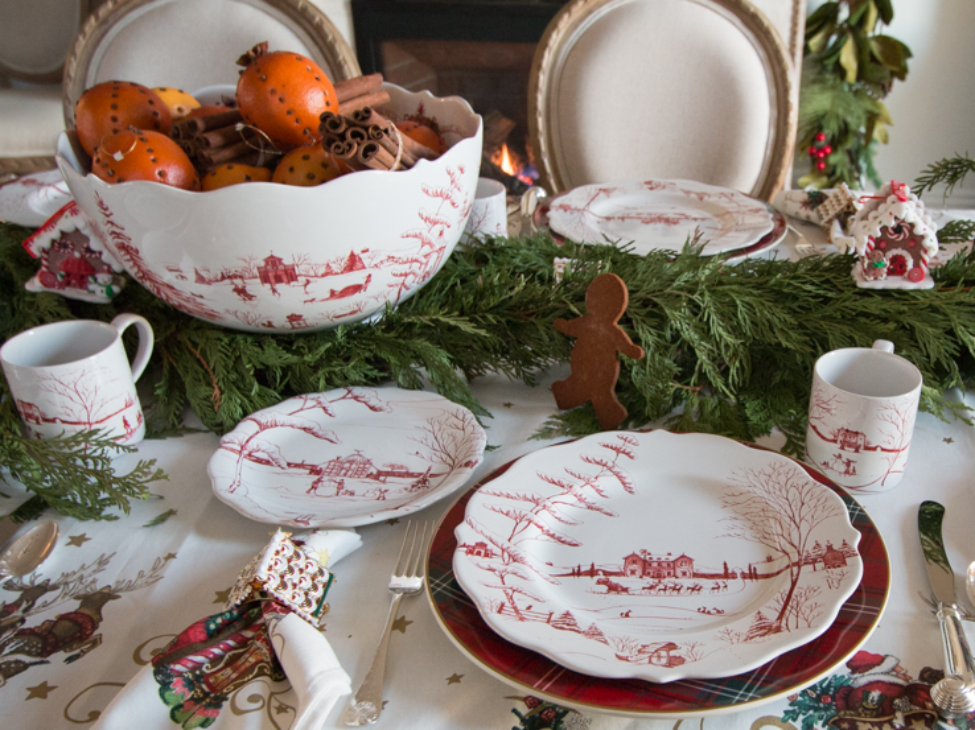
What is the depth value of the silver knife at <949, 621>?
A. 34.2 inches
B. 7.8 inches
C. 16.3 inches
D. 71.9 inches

A.

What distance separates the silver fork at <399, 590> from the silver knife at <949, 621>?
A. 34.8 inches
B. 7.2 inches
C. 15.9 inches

C.

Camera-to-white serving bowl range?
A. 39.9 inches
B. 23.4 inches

A.

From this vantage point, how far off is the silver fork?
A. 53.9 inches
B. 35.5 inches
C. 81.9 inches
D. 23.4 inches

B.

